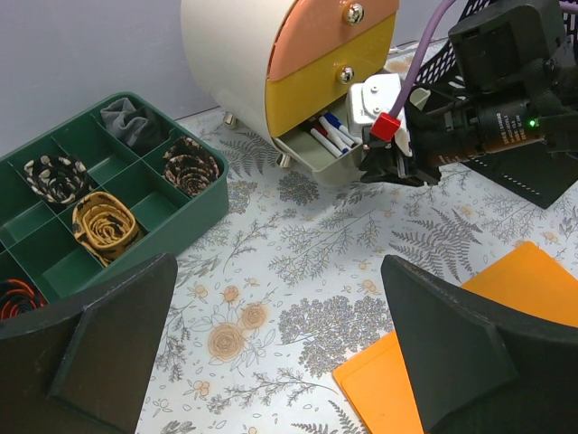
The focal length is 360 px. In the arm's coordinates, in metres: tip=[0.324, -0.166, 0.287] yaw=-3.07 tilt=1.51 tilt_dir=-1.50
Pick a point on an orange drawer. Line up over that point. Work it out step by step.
Orange drawer: at (316, 27)
Going straight down, the gripper lands at: (279, 389)
Gap right in the picture ≈ 0.036 m
Gap up in the picture ≈ 0.307 m
Picture right, in the arm's axes = (cos(yaw), sin(yaw)) = (cos(-3.07), sin(-3.07)) = (-0.997, -0.072)
Picture up, in the arm's axes = (-sin(yaw), cos(yaw)) = (0.072, -0.997)
Move = gap right * picture right + gap up * picture up = 0.036 * (-0.997, -0.072) + 0.307 * (0.072, -0.997) = (-0.014, -0.309) m
Target = tip + move = (0.324, -0.166) + (-0.014, -0.309) = (0.310, -0.475) m
Length of the move = sqrt((-0.014)^2 + (-0.309)^2) = 0.309 m
Lined up before moving (within 0.02 m)? 0.309 >= 0.02, so no
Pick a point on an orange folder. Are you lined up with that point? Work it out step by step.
Orange folder: at (526, 280)
Going straight down, the gripper lands at: (279, 389)
Gap right in the picture ≈ 0.298 m
Gap up in the picture ≈ 0.119 m
Picture right, in the arm's axes = (cos(yaw), sin(yaw)) = (cos(-3.07), sin(-3.07)) = (-0.997, -0.072)
Picture up, in the arm's axes = (-sin(yaw), cos(yaw)) = (0.072, -0.997)
Move = gap right * picture right + gap up * picture up = 0.298 * (-0.997, -0.072) + 0.119 * (0.072, -0.997) = (-0.289, -0.140) m
Target = tip + move = (0.324, -0.166) + (-0.289, -0.140) = (0.035, -0.306) m
Length of the move = sqrt((-0.289)^2 + (-0.140)^2) = 0.321 m
Lined up (within 0.02 m)? 0.321 >= 0.02, so no
